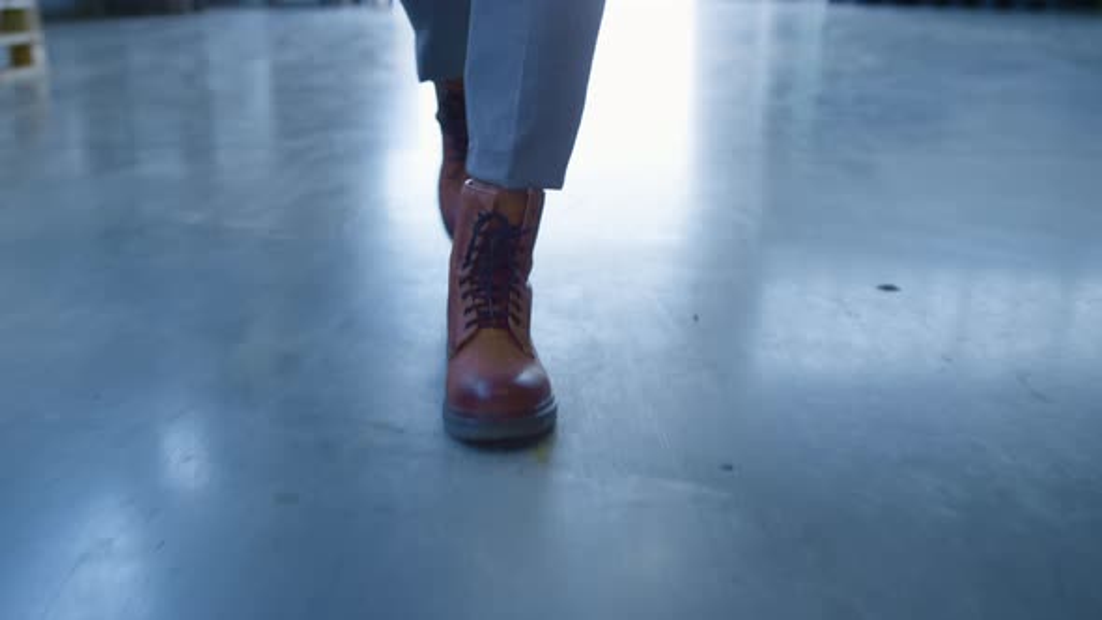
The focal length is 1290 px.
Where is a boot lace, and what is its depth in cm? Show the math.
Pixel: (492, 271)
Edges: (490, 325), (495, 213)
Size in the image = sqrt((495 - 490)**2 + (325 - 213)**2) = 112 px
Physical size ~ 12.0 cm
Depth = focal length * physical size / size in the image = 1290 * 12.0 / 112 = 138.2 cm
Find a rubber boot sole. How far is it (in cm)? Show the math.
Pixel: (499, 424)
Edges: (445, 428), (553, 421)
Size in the image = sqrt((553 - 445)**2 + (428 - 421)**2) = 108 px
Physical size ~ 10.8 cm
Depth = focal length * physical size / size in the image = 1290 * 10.8 / 108 = 129.0 cm
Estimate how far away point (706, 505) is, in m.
1.182
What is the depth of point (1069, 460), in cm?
125.2
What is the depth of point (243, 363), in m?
1.439
